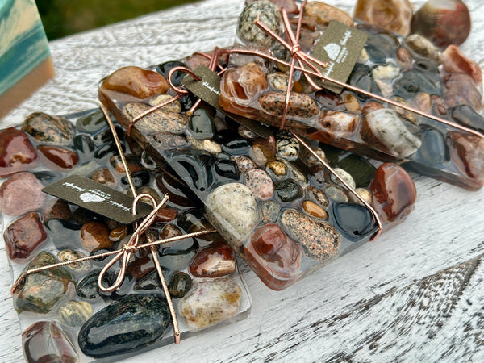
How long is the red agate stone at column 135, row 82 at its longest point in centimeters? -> 2.9
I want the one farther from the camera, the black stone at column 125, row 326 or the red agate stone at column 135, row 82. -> red agate stone
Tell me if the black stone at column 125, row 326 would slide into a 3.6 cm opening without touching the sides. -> Yes.
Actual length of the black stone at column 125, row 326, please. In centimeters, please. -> 3.8
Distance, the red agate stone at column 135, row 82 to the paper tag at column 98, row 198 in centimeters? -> 5.9
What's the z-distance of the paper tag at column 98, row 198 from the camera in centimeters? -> 27.6
